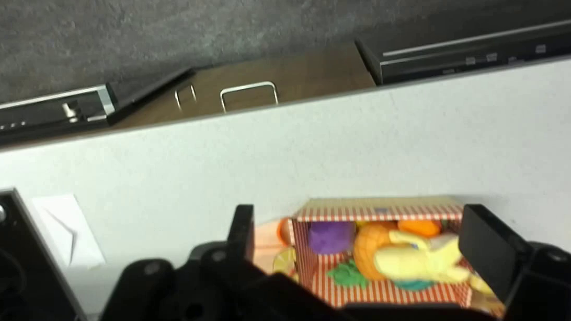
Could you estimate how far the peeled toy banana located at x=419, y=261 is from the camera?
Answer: It's about 0.52 metres away.
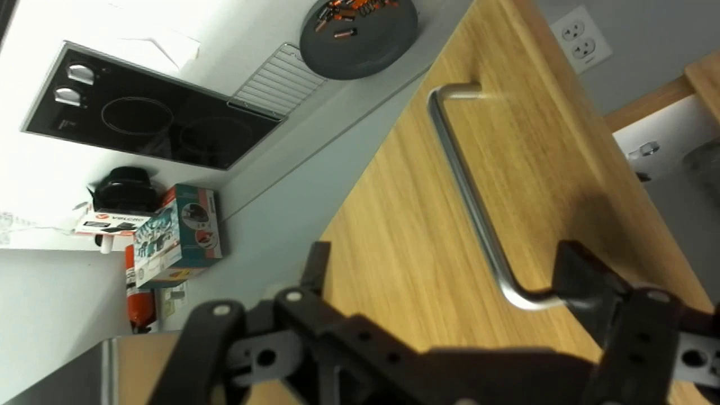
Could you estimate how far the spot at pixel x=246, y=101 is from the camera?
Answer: It's about 1.01 metres away.
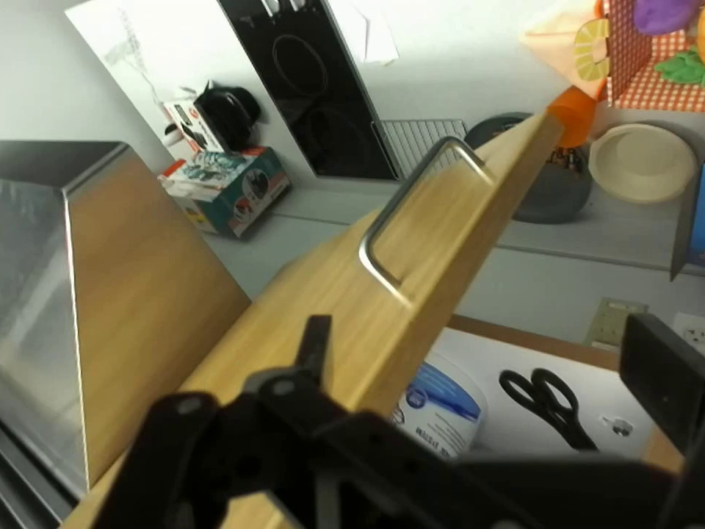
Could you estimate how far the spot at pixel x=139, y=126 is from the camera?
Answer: It's about 1.77 metres away.
